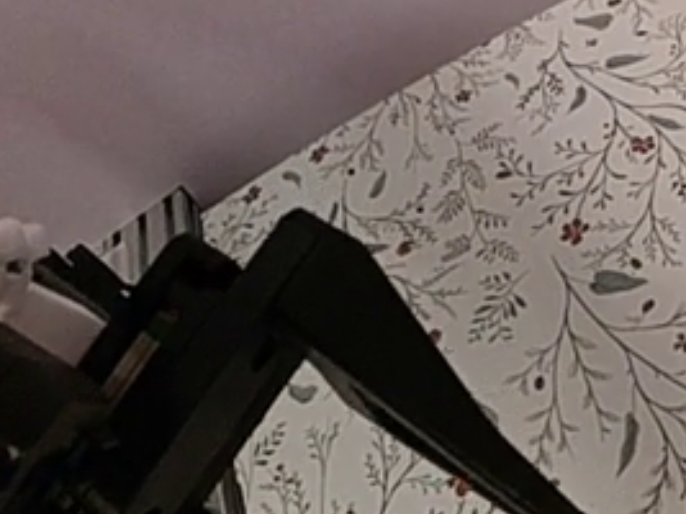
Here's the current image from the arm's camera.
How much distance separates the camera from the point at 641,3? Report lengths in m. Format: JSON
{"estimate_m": 0.613}

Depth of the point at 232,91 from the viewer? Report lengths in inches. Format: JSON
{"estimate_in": 28.5}

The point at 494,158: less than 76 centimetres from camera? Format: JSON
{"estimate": true}

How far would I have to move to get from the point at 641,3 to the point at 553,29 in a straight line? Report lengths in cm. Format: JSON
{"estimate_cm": 7.0}

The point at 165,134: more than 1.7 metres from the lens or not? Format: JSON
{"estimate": false}

